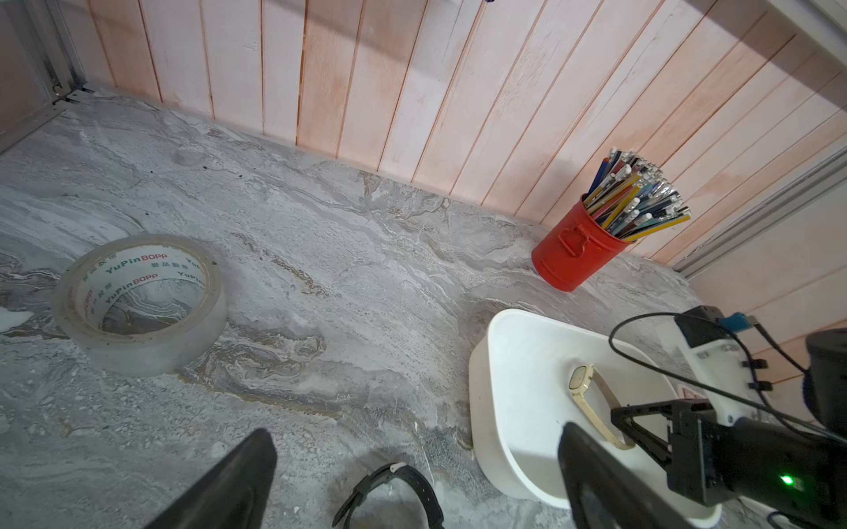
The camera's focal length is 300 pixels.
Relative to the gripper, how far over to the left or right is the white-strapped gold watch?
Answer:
Looks like 19.9 centimetres to the right.
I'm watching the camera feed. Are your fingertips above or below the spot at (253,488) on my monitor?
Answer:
The fingertips appear above the spot at (253,488) in the photo.
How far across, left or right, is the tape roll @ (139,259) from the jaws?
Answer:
22.7 centimetres to the left or so.
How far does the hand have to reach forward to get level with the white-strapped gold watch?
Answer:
That'd be 19.5 centimetres.
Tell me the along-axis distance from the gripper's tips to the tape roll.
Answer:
15.9 centimetres.
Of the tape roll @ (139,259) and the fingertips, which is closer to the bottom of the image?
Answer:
The fingertips are nearer the bottom of the image than the tape roll @ (139,259).
